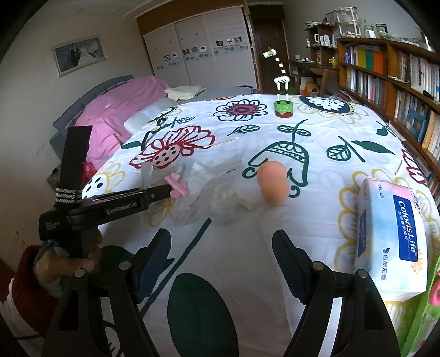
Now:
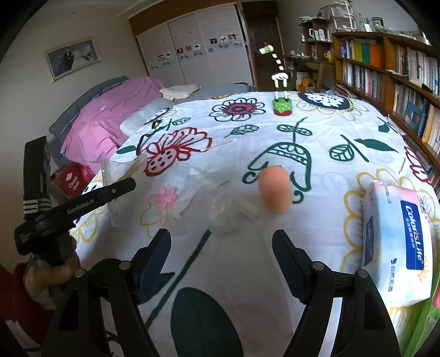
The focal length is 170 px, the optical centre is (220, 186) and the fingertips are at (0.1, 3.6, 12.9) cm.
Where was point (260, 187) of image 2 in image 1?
[259, 181]
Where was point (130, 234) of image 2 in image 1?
[133, 224]
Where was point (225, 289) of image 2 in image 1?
[222, 276]
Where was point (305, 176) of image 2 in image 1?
[302, 173]
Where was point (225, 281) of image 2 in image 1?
[222, 268]
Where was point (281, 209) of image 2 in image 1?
[278, 201]
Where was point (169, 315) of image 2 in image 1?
[166, 300]
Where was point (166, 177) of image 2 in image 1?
[169, 171]
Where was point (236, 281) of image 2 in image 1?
[233, 267]
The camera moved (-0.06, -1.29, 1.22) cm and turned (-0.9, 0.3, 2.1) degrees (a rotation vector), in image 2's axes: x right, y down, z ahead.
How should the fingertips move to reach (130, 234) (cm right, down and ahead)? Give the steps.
Same point in image 1: (133, 224)
Lens distortion: too large to triangulate
Estimated depth ≈ 21.3 cm
Right of the camera ≈ -12.9 cm
Down from the camera ≈ 6.9 cm
From the fingertips = (right, down, depth) - fingertips = (-12.9, 6.9, 21.3) - (0.1, 3.6, 12.9) = (-13.0, 3.3, 8.4) cm
Would closing now pinch that exact spot? no
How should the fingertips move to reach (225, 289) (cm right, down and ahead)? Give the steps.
Same point in image 1: (222, 276)
Lens distortion: too large to triangulate
Estimated depth ≈ 14.2 cm
Right of the camera ≈ 0.5 cm
Down from the camera ≈ 10.0 cm
From the fingertips = (right, down, depth) - fingertips = (0.5, 10.0, 14.2) - (0.1, 3.6, 12.9) = (0.4, 6.4, 1.3) cm
Would closing now pinch that exact spot? no
